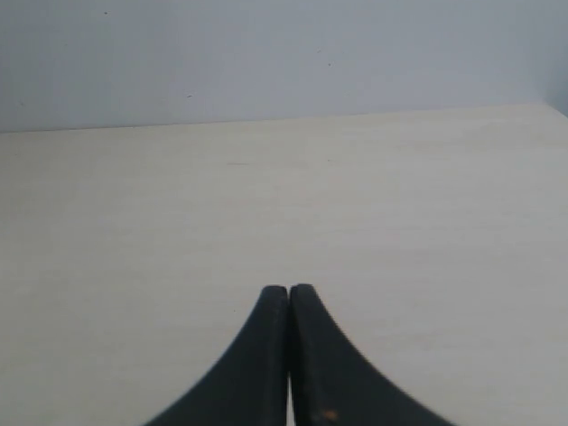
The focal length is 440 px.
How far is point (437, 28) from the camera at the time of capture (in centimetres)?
61.4

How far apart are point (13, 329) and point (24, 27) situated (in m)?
0.449

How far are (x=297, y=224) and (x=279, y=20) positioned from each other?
31.2 centimetres

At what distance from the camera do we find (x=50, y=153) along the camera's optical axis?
2.017 feet

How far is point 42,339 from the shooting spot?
1.123 feet

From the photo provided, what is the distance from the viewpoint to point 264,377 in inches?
2.97

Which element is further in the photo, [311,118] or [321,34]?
[311,118]

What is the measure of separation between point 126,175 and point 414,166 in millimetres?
357

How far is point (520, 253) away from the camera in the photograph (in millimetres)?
407

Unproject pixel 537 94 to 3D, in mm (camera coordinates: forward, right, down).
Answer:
(677, 385, -181)

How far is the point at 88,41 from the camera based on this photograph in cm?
61.5

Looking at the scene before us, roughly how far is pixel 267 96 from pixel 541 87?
41.2 centimetres

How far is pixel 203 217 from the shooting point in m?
0.472

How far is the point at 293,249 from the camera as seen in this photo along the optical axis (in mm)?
423

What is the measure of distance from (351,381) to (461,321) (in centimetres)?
30.4

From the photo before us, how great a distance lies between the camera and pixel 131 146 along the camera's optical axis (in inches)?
24.61

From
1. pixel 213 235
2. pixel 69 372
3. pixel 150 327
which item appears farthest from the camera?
pixel 213 235

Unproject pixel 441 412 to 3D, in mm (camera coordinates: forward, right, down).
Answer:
(287, 99, 125)

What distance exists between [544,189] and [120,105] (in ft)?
1.897

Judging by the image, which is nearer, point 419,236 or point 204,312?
point 204,312

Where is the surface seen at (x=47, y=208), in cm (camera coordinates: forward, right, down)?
(49.5, -26.1, -0.6)

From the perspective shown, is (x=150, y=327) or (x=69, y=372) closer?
(x=69, y=372)

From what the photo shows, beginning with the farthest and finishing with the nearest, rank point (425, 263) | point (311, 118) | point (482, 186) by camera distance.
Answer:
point (311, 118), point (482, 186), point (425, 263)
